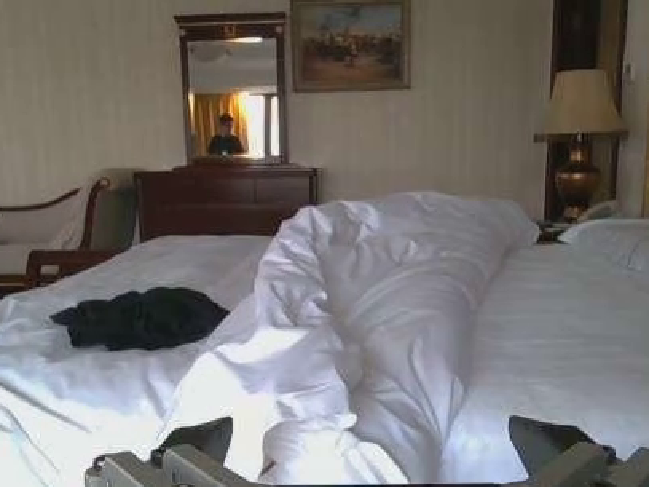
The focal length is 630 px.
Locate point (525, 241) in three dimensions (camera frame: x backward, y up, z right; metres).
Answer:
(-2.317, 0.005, 0.744)

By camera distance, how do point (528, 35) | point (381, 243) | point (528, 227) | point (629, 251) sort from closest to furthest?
point (381, 243) < point (629, 251) < point (528, 227) < point (528, 35)

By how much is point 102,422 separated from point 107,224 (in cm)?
326.3

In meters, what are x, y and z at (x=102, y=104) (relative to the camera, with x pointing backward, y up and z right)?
(-4.375, 0.941, -1.508)

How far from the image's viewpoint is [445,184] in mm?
4307

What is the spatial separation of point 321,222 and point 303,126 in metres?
3.31

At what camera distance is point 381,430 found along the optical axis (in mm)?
758

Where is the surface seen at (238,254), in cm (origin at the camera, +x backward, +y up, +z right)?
(-202.6, -3.8, -27.5)

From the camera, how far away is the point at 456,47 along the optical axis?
4.20 m

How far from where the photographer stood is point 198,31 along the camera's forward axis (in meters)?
4.22

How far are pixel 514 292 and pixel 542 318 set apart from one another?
0.932 ft

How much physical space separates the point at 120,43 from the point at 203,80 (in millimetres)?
612

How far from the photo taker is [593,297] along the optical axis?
1.56m

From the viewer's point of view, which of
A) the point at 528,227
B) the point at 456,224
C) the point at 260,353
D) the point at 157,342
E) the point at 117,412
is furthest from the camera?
the point at 528,227

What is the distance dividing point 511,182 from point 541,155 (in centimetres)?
26.6

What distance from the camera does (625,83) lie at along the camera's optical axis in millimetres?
2997

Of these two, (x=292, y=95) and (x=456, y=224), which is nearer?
(x=456, y=224)

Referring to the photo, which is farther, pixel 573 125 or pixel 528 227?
pixel 573 125

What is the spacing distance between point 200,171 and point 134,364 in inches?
121.23

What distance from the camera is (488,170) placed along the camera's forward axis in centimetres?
427.8

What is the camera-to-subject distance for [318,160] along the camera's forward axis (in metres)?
4.34

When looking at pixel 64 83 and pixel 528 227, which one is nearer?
pixel 528 227

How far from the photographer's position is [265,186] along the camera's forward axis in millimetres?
3941
